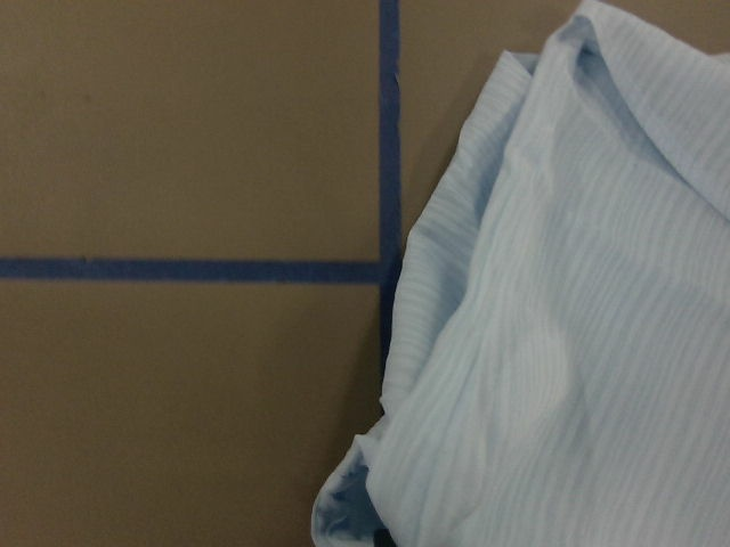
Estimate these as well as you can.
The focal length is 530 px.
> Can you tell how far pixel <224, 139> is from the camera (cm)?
24.0 centimetres
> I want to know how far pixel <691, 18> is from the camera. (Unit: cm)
25.1 centimetres
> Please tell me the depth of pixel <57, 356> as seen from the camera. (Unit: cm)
22.0 centimetres
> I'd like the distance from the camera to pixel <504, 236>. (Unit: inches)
8.7 inches
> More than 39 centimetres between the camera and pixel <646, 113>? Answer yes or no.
no
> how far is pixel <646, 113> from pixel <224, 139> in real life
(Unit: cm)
18.8 centimetres
